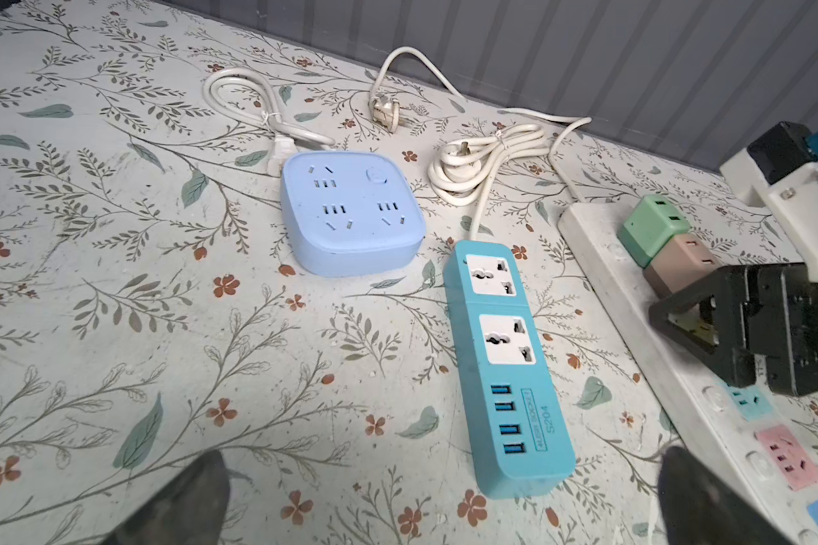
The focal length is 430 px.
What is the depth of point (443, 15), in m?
0.535
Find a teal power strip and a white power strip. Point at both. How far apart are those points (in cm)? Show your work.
Teal power strip: pixel (516, 425), depth ≈ 24.7 cm
White power strip: pixel (816, 513), depth ≈ 26.4 cm
Offset across the image ≈ 19.5 cm
Depth offset = 26.4 − 24.7 = 1.7 cm
Straight-line distance = √(offset across the image² + depth offset²) = √(19.5² + 1.7²) = 19.6 cm
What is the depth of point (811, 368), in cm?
23.8
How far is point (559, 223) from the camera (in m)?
0.422
